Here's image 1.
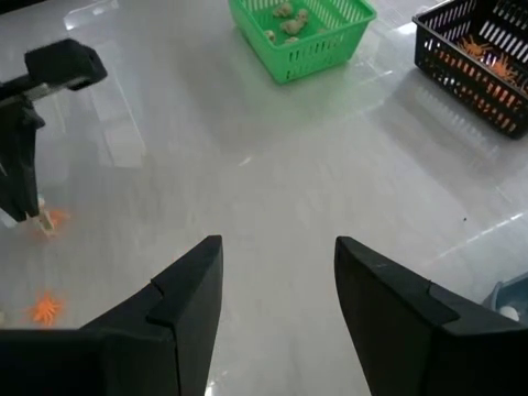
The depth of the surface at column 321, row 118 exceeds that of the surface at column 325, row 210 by 2.0 inches.
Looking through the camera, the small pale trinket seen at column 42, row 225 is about 11.9 inches away.
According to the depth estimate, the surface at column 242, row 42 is 16.4 inches from the camera.
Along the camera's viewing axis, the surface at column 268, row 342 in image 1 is 9.9 inches out.
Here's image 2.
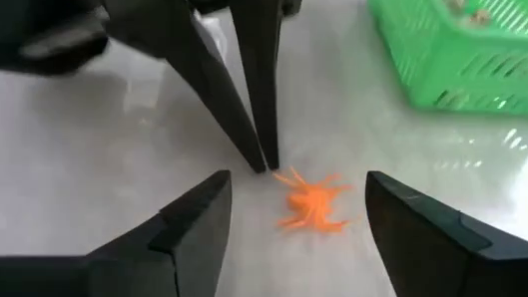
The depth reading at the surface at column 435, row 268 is 2.8 inches.
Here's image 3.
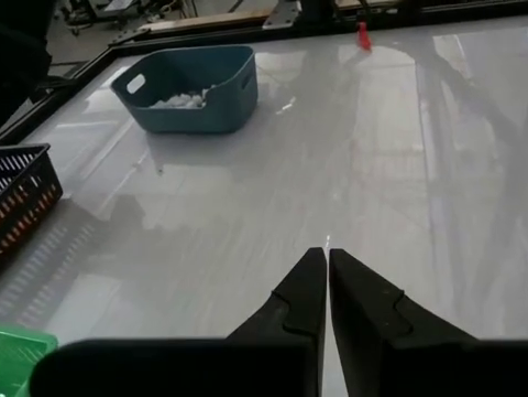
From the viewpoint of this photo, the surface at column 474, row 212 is 9.6 inches away.
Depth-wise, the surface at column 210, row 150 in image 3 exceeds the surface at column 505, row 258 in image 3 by 6.4 inches.
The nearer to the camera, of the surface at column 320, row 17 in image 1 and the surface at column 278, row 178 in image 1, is the surface at column 278, row 178 in image 1.
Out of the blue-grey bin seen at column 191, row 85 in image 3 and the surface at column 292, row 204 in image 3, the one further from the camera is the blue-grey bin seen at column 191, row 85 in image 3.
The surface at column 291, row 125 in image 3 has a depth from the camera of 14.9 inches.
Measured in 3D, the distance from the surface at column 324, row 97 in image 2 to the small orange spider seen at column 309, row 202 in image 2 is 2.6 inches.
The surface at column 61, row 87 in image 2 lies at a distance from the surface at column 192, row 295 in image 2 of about 5.7 inches.
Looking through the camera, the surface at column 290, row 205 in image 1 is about 12.1 inches away.
